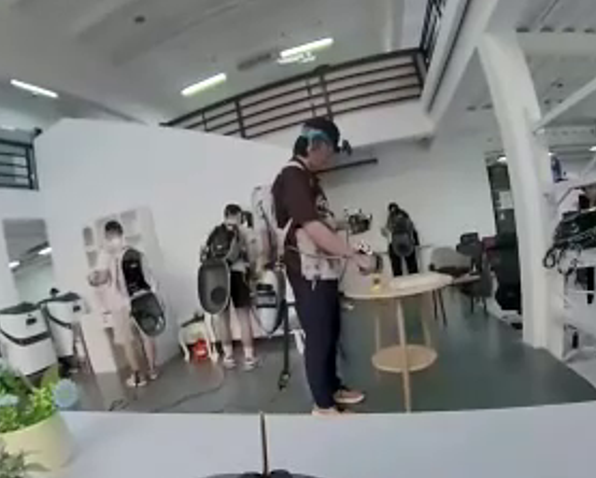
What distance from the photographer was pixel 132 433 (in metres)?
0.431

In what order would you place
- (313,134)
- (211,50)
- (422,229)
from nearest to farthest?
(313,134), (422,229), (211,50)

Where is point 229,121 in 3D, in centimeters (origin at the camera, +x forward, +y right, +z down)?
(588.3, -121.4, -216.8)

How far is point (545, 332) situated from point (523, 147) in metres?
1.410

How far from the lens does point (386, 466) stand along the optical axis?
28.8 centimetres

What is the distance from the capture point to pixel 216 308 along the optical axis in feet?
9.125

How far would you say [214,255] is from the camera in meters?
2.959

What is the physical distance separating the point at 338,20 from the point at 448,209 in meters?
5.348

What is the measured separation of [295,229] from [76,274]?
13.994ft

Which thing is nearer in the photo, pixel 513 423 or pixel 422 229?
pixel 513 423

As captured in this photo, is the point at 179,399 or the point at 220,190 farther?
the point at 220,190

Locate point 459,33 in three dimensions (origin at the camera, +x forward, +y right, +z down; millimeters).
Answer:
(2802, 1507, -1965)

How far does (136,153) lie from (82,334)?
2.583 metres

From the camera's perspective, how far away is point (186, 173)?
158.90 inches

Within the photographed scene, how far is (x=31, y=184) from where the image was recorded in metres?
4.706

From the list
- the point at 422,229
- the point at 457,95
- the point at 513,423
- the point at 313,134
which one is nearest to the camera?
the point at 513,423

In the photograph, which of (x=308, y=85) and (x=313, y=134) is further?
(x=308, y=85)

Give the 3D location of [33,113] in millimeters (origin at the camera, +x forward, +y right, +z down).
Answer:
(6626, -6383, -3464)

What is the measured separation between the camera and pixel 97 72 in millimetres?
6827

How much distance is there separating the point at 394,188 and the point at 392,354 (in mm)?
4471

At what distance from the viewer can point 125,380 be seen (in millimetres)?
3234

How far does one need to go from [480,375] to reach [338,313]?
1199 millimetres

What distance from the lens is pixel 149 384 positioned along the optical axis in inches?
117.83
